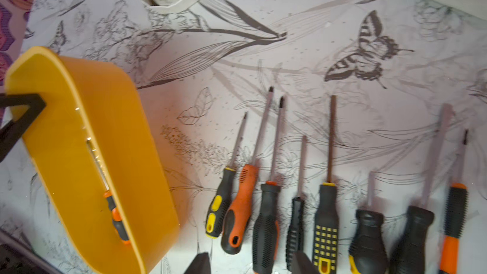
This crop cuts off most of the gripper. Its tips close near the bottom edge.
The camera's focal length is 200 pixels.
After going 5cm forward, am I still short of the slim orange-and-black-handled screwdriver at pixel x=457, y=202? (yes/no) Yes
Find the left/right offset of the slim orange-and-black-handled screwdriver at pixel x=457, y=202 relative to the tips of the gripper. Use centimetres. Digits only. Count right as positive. +19.1
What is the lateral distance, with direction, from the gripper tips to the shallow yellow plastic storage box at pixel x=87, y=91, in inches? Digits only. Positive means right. -5.5
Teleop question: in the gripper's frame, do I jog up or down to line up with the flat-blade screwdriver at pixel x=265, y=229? down
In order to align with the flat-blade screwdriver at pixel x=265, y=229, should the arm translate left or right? right
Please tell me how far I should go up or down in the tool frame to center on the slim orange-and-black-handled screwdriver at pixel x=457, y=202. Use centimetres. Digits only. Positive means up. -3.4
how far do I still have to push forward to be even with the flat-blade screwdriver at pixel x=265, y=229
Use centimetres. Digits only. 10.0
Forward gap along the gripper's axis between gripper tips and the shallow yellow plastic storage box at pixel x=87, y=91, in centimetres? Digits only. 11.1
